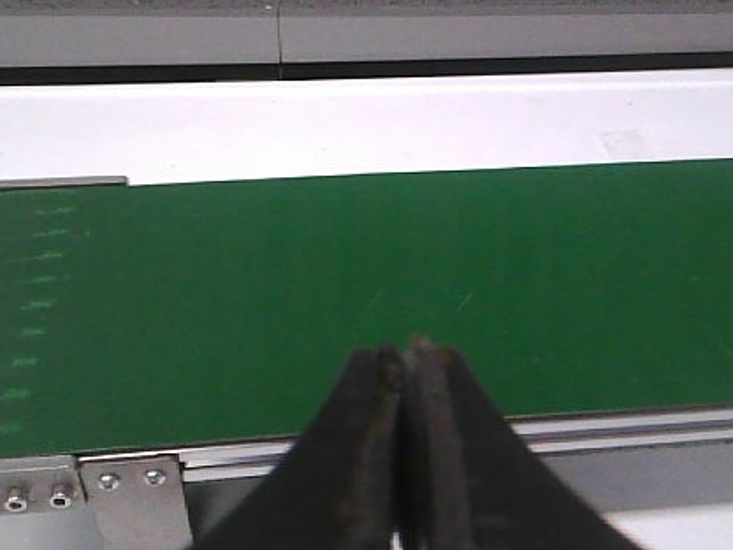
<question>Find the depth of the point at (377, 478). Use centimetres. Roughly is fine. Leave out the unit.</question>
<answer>8</answer>
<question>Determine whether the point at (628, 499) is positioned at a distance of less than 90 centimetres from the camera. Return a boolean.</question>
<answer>true</answer>
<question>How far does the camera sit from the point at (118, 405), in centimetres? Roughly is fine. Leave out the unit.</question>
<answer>33</answer>
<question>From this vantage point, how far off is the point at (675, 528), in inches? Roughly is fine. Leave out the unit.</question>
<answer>15</answer>
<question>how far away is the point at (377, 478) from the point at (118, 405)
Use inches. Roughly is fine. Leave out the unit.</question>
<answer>10</answer>
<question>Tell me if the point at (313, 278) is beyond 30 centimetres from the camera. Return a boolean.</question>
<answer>true</answer>
